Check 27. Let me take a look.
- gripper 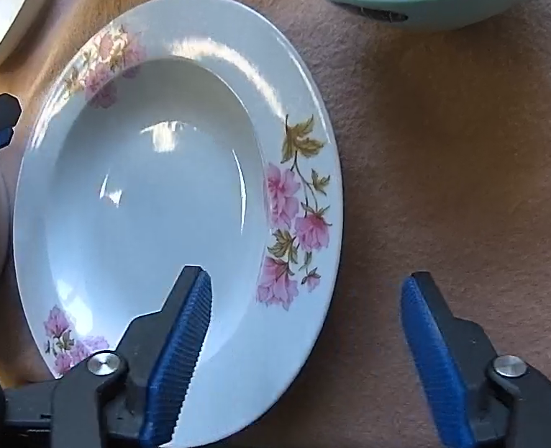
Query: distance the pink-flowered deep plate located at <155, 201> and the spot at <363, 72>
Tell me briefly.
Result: Estimated: 4.3 in.
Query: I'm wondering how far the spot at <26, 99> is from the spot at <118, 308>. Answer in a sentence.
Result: The distance is about 7.7 in.
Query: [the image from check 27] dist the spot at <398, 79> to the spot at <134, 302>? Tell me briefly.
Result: Around 6.0 in, point to point.
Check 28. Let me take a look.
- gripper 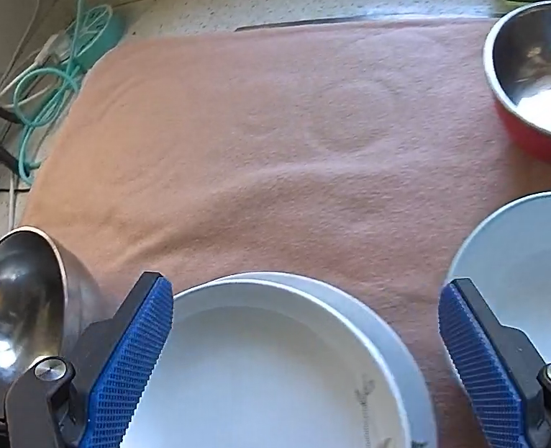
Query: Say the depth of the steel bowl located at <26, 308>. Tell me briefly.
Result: Approximately 12.4 in.
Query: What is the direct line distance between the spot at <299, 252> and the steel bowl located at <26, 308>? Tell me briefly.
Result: Looks like 8.8 in.
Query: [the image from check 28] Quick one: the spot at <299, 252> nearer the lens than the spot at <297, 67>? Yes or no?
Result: Yes
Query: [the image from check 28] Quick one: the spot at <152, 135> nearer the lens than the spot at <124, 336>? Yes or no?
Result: No
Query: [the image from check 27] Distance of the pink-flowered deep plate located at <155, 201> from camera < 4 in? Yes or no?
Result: No
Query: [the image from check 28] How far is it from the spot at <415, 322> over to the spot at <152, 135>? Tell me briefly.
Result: Straight line: 10.8 in.
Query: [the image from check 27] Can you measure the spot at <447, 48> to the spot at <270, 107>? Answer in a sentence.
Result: I get 2.7 in.
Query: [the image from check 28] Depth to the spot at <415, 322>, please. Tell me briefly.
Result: Looks like 9.5 in.
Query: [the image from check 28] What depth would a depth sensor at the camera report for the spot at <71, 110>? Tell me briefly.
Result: Roughly 17.5 in from the viewpoint.
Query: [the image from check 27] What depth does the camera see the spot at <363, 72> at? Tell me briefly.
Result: Somewhere near 6.3 in.
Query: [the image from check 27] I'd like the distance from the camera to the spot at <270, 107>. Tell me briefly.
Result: 6.0 in, roughly.
